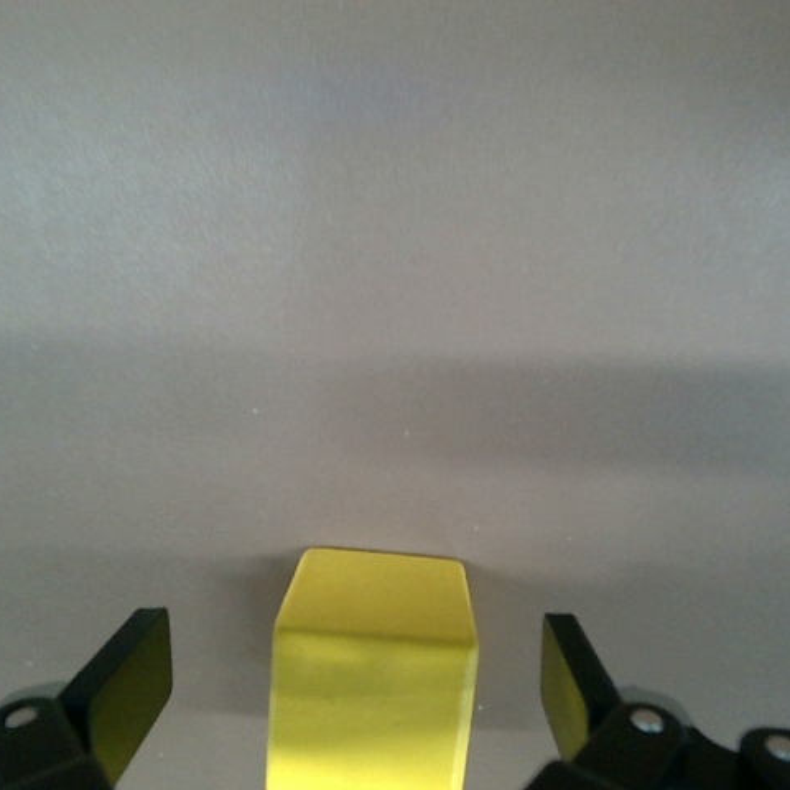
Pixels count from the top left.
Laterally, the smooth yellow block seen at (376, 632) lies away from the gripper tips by 4 mm to the right.
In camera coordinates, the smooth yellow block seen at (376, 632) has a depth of 153 mm.
